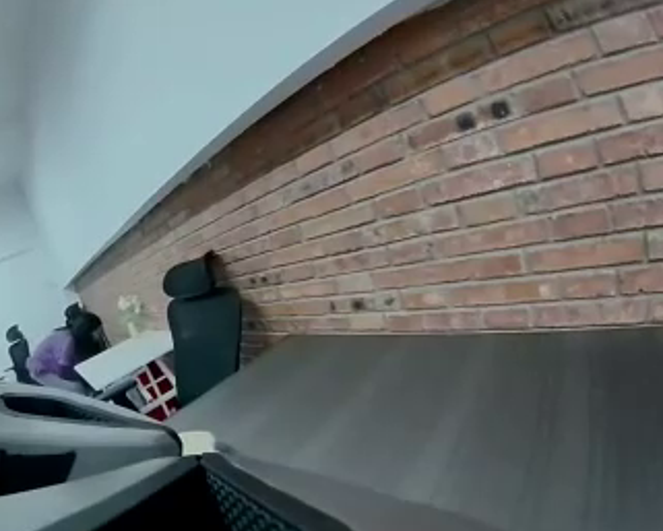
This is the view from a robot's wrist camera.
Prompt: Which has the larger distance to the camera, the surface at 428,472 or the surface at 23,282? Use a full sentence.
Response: Between the surface at 428,472 and the surface at 23,282, the more distant from the lens is the surface at 23,282.

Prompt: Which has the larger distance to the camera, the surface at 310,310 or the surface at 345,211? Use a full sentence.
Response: Between the surface at 310,310 and the surface at 345,211, the more distant from the lens is the surface at 310,310.

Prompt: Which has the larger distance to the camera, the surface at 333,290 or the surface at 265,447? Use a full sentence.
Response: Between the surface at 333,290 and the surface at 265,447, the more distant from the lens is the surface at 333,290.

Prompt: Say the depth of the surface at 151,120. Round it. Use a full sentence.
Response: The camera sees the surface at 151,120 at a depth of 93 cm.

